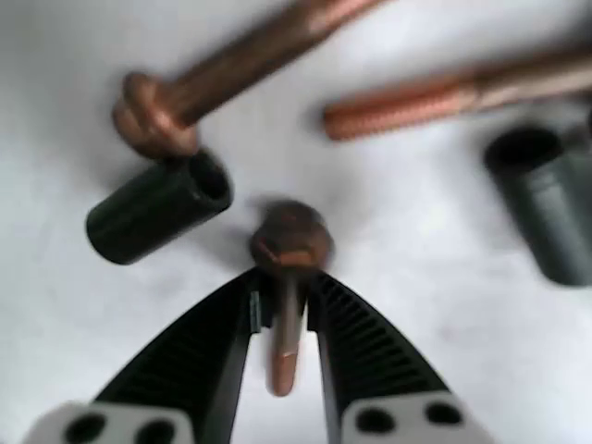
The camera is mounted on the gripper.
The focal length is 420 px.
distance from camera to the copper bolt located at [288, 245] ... 0.11 m
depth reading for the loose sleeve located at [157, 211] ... 0.10 m
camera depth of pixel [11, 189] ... 0.12 m
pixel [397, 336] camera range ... 0.10 m
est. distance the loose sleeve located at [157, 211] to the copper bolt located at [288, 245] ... 0.03 m
